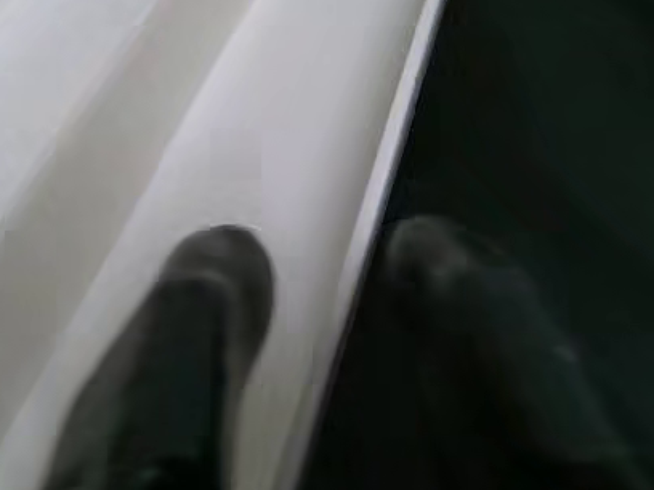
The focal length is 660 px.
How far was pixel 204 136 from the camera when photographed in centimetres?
14.5

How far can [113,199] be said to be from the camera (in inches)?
5.28

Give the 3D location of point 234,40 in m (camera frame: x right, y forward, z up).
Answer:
(-0.023, 0.162, 0.052)

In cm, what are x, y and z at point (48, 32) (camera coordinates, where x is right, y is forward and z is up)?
(-8.0, 17.8, 6.1)

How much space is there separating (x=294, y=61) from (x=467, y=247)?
9.0cm

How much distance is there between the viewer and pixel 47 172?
5.52 inches

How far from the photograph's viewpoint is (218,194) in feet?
0.437

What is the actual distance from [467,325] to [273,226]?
0.197 feet

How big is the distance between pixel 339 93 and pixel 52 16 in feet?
0.314

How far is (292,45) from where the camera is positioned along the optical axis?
6.24 inches

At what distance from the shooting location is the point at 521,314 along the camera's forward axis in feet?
0.232

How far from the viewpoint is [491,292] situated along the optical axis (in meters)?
0.074

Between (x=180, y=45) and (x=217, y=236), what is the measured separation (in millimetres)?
93

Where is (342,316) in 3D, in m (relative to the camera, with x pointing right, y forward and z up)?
(0.002, 0.103, -0.011)

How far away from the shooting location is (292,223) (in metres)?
0.125

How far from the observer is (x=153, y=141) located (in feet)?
0.477

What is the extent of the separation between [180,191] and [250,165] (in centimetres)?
1.6

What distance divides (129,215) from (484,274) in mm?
80
